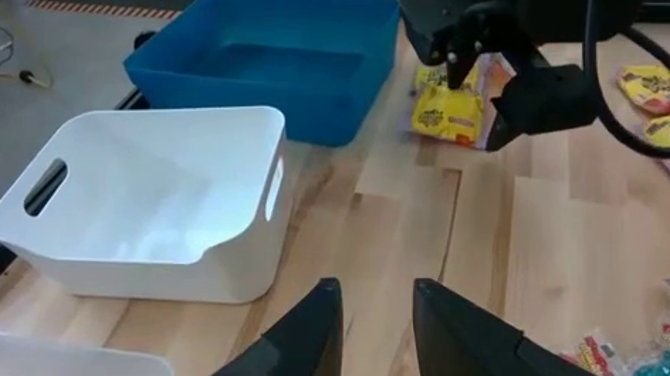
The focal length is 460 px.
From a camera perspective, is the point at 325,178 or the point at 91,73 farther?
the point at 91,73

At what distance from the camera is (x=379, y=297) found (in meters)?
0.33

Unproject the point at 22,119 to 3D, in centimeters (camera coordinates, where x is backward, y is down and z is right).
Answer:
(-224.4, -33.0, -152.2)

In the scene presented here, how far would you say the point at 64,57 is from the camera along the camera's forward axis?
2.66 metres

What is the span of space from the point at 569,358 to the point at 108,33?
3142 mm

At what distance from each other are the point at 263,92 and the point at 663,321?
0.36 m

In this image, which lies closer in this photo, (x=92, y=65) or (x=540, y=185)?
(x=540, y=185)

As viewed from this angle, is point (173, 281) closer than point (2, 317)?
Yes

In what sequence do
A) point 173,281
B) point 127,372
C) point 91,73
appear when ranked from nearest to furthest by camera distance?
point 127,372, point 173,281, point 91,73

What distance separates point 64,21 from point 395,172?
10.928 ft

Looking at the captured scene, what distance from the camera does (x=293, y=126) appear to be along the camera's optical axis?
1.471ft

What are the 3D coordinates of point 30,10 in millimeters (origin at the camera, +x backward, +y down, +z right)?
(-3208, -1213, -2088)

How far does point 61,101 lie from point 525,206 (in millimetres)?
2516

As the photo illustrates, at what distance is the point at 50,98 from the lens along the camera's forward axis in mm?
2356

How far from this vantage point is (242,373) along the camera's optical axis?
0.06 meters

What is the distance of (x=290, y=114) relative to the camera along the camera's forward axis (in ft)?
1.43

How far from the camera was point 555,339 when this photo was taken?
0.29m

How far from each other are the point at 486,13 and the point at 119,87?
2404 mm

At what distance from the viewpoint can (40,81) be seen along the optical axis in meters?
2.50

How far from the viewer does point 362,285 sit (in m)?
0.34

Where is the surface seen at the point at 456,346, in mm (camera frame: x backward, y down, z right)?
(-75, 27, 20)

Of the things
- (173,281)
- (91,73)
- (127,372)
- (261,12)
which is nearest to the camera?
(127,372)

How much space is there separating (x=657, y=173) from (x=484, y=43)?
0.19 m
